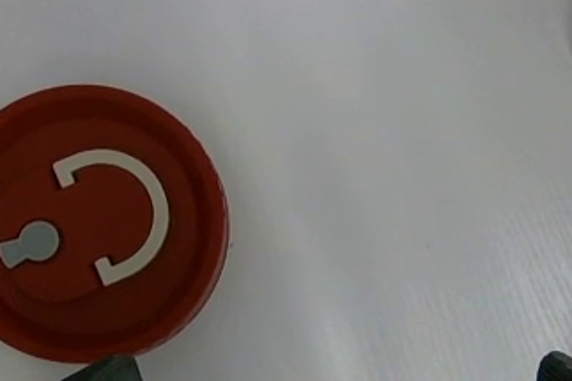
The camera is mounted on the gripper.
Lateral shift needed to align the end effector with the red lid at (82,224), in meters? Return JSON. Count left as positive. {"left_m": 0.101}
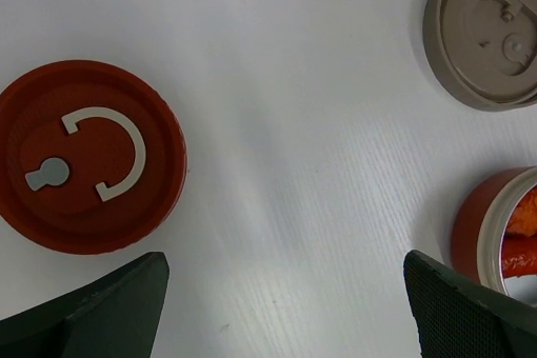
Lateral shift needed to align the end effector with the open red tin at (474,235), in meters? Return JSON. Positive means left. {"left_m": -0.128}
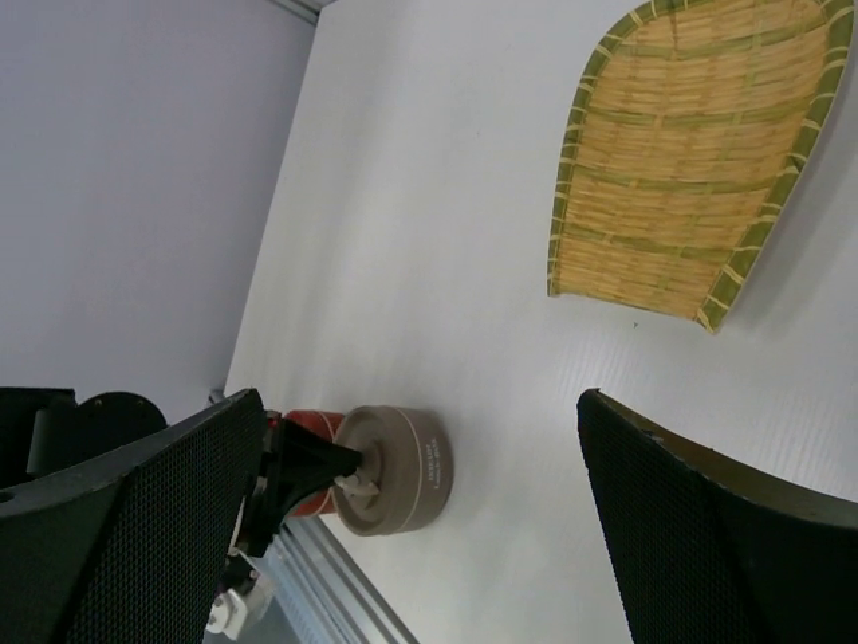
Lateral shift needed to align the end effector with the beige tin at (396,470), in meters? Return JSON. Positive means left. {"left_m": 0.024}
